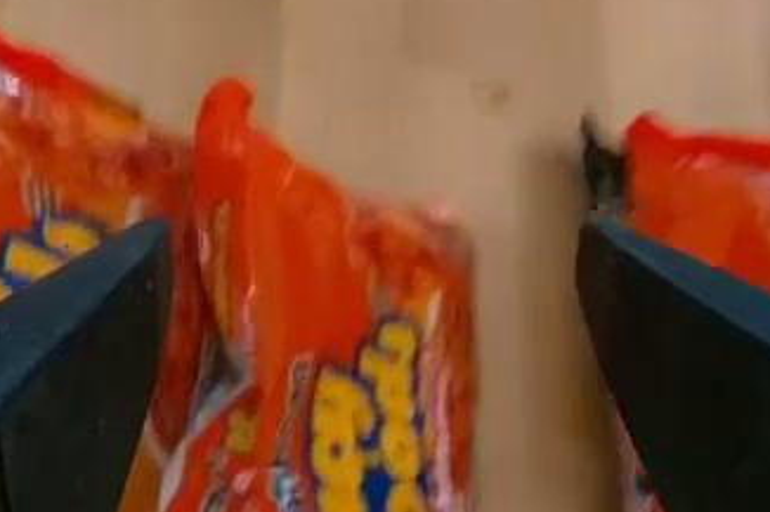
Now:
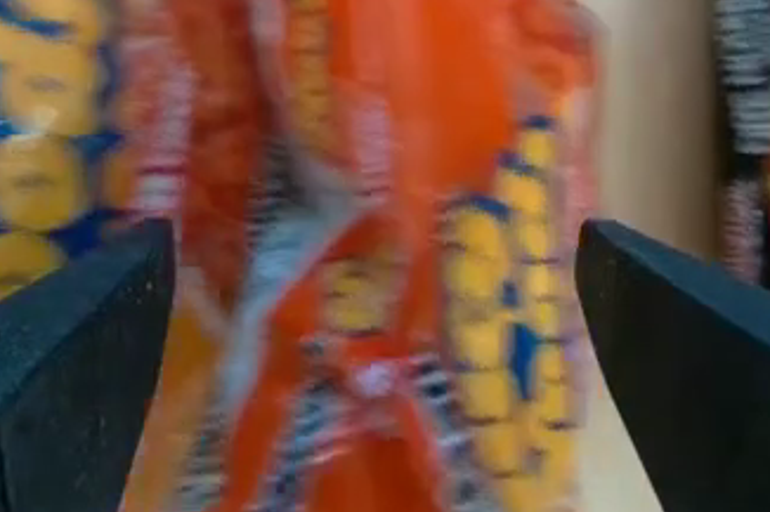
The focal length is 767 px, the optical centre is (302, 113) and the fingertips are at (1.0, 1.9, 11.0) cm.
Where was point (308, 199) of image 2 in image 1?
[221, 372]
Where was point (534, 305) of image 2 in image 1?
[392, 449]
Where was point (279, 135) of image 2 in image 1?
[209, 329]
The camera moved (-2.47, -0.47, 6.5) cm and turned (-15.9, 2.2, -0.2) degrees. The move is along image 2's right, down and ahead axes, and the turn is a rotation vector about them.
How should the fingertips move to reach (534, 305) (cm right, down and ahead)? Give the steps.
Same point in image 1: (392, 449)
Lens distortion: small
Corrected for the turn = (392, 449) rotated by (15.9, -2.2, 0.2) degrees = (356, 217)
Shift in x = 356 − 534 = -178 px
Pixels from centre = 356 − 302 = 54 px
Depth = (focal length × move right − pixels from centre × move ahead) / shift = (767 × (-2.47) − 54 × 6.5) / (-178) = (-1894.49 − 351) / (-178) = -2245.49 / (-178) = 12.6 cm
Right of the camera = (x − centre x) × depth / focal length = (534 − 302) × 12.6 / 767 = 3.8 cm
Down from the camera = (y − centre y) × depth / focal length = (305 − 113) × 12.6 / 767 = 3.2 cm
From the fingertips = (right, down, depth) − fingertips = (3.8, 3.2, 12.6) − (1.0, 1.9, 11.0) = (2.8, 1.3, 1.6) cm
Would the fingertips close on that exact spot? maybe
